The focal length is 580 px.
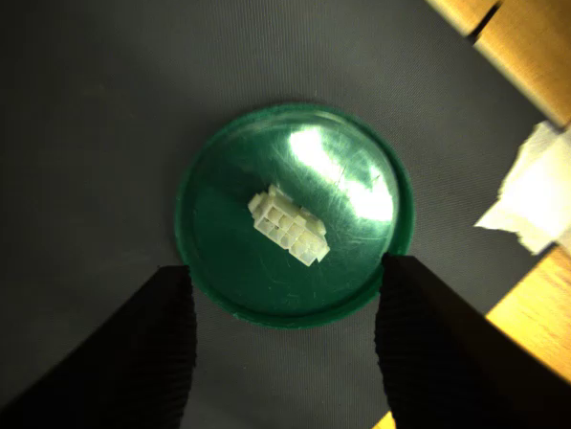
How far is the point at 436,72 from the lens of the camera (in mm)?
170

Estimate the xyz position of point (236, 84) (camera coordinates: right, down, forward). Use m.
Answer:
(-0.014, -0.038, 0.170)

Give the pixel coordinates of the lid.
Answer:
[215, 221]

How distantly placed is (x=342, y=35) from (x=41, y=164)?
3.73 inches

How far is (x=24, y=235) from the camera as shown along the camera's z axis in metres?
0.177

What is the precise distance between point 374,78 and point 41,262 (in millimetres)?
116

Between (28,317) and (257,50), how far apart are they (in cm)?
11.0

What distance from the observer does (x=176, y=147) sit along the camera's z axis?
0.178m

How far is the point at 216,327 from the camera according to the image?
7.82 inches

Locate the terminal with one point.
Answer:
[289, 227]

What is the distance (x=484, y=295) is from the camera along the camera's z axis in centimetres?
19.8

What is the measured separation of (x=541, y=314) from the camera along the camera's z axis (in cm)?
20.2

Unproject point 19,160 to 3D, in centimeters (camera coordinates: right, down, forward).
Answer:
(-7.7, -1.6, 16.9)

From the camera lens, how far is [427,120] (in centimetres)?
17.5

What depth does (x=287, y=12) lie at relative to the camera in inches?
6.34

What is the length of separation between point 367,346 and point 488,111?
0.089m
